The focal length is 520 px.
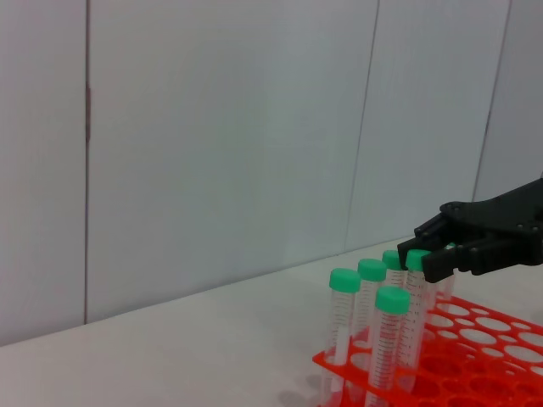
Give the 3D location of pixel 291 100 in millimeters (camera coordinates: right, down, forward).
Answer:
(30, -125, 611)

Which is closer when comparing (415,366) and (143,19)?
(415,366)

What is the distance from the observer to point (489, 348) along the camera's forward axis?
41.5cm

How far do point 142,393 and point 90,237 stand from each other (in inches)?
6.30

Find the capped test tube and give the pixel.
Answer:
(415, 289)

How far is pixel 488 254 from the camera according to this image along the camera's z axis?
34.8 cm

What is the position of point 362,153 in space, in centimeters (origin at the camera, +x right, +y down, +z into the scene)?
(13.6, -7.3, 72.5)

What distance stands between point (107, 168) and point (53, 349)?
165 mm

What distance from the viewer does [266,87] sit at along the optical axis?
58.2 cm

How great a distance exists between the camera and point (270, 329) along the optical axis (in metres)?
0.51

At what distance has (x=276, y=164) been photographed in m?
0.62

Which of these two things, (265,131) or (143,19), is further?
(265,131)

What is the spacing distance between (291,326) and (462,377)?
0.20 m

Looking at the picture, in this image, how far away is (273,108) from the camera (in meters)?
0.60

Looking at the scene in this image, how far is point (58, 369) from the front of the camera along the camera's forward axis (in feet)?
1.37

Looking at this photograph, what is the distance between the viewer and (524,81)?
897 millimetres

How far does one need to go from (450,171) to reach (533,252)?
1.906 ft

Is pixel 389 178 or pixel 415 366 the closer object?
pixel 415 366

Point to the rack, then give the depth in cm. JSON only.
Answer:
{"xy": [475, 340], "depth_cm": 45.2}
